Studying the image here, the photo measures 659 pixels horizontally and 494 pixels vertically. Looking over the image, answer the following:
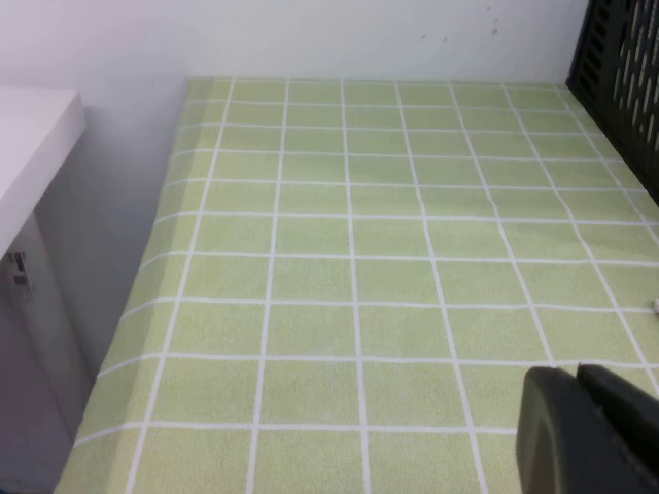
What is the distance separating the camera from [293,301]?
13.49 inches

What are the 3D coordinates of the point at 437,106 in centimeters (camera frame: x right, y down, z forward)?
(9.0, -12.5, 53.5)

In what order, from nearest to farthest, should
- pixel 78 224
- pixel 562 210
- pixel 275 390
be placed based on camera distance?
pixel 275 390 → pixel 562 210 → pixel 78 224

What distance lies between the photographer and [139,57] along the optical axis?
53.9 cm

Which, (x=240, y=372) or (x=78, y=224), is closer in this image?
(x=240, y=372)

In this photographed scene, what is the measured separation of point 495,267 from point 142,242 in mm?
416

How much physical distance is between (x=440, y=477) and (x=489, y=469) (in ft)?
0.07

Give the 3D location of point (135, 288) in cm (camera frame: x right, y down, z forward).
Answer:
(-11.1, 2.0, 35.5)

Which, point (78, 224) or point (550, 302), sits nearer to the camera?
point (550, 302)

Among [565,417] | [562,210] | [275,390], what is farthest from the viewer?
[562,210]

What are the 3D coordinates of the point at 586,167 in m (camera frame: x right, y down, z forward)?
(0.189, -0.064, 0.469)

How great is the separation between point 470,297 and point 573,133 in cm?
23.1

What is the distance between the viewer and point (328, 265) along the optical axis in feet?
1.21

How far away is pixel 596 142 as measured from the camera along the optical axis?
49.8 cm

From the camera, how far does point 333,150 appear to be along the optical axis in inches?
18.52

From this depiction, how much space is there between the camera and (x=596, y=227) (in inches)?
16.11

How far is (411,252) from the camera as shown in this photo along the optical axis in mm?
380

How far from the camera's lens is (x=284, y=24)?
1.743 ft

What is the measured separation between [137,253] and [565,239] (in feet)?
1.48

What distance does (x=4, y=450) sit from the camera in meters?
0.77

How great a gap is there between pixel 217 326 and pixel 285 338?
0.04 metres

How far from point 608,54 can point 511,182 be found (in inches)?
6.14

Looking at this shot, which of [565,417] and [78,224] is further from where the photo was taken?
[78,224]
